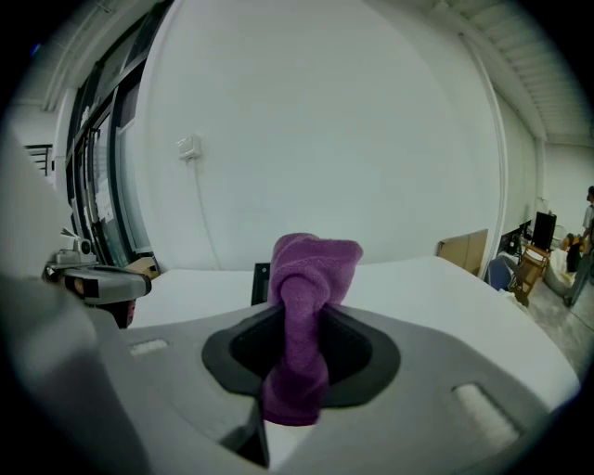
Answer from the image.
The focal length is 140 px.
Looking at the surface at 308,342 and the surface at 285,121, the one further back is the surface at 285,121.
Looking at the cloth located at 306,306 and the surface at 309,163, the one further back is the surface at 309,163.
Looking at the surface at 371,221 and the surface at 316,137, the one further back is the surface at 371,221.
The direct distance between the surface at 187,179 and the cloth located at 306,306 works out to 0.643 m.
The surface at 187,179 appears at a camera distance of 0.455 m.
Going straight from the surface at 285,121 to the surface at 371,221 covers 0.486 m.
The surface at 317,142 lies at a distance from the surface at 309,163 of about 0.082 m.
